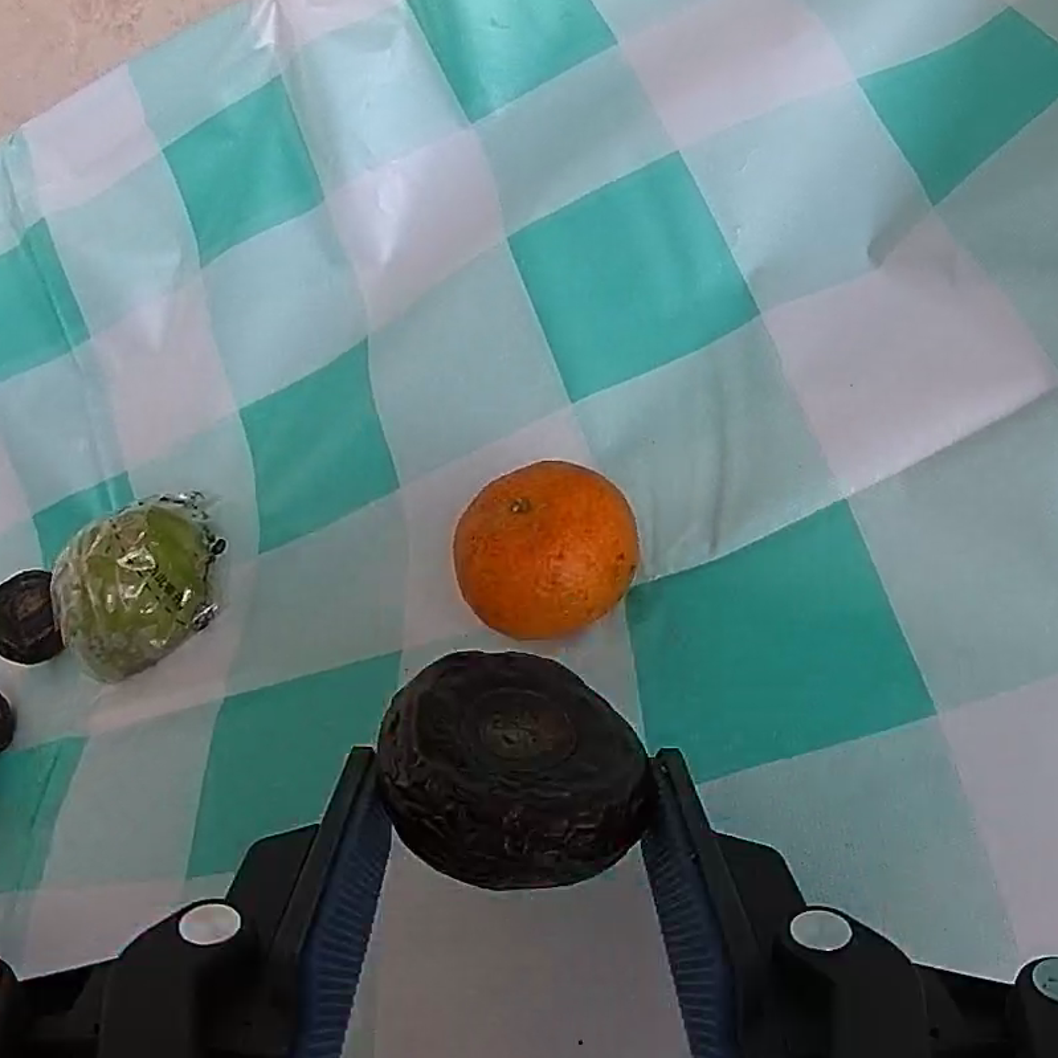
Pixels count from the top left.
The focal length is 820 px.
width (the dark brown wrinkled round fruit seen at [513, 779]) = 3.8 cm
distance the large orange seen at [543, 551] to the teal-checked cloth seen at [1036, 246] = 13.5 cm
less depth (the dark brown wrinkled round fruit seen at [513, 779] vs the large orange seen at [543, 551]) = the dark brown wrinkled round fruit
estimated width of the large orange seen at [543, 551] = 4.2 cm
